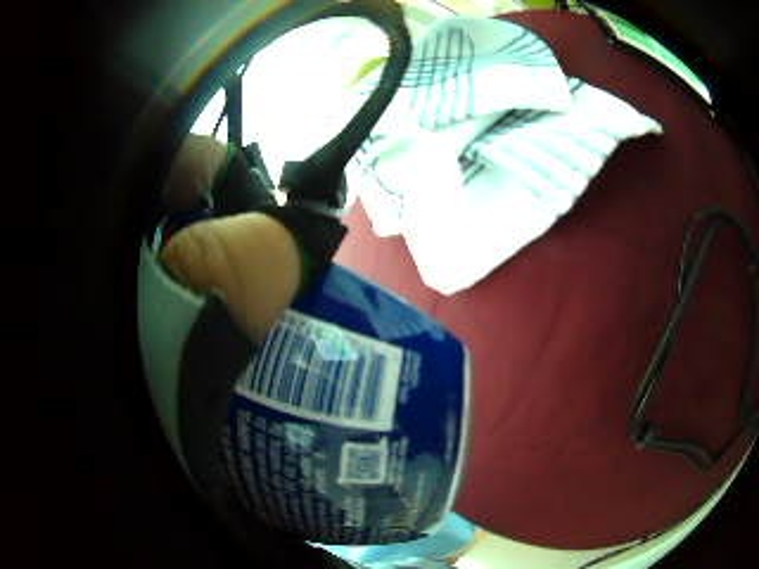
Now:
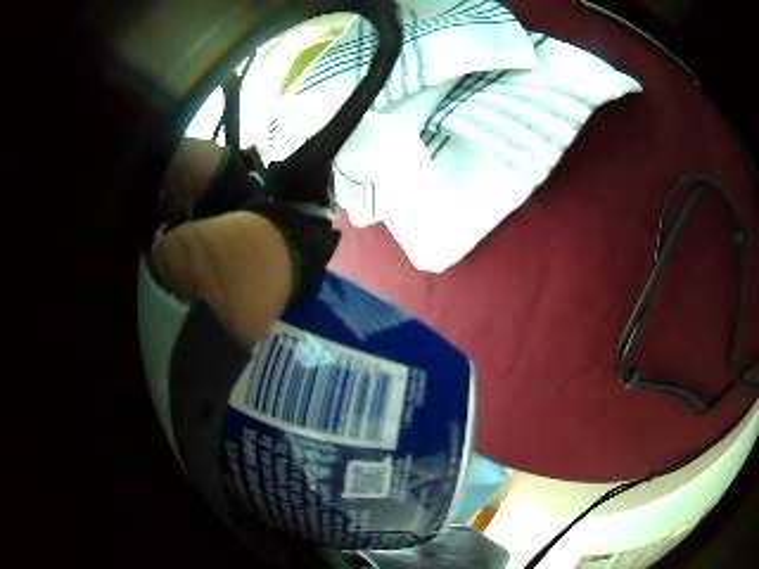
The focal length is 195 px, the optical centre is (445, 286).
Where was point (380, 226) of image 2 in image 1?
[400, 239]
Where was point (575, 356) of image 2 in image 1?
[581, 403]
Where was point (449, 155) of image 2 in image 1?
[481, 181]
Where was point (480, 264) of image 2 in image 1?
[492, 292]
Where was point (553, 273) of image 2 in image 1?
[568, 306]
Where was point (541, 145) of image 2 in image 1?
[567, 174]
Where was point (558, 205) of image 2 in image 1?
[579, 235]
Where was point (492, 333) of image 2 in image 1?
[492, 369]
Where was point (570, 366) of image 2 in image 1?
[574, 414]
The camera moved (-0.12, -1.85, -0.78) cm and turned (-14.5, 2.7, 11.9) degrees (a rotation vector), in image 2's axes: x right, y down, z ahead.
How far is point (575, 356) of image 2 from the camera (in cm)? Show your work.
In image 1: (581, 403)
Lens distortion: too large to triangulate
Estimated depth ~ 10.4 cm
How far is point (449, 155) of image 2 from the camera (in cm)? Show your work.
In image 1: (481, 181)
Lens distortion: too large to triangulate
Estimated depth ~ 10.5 cm
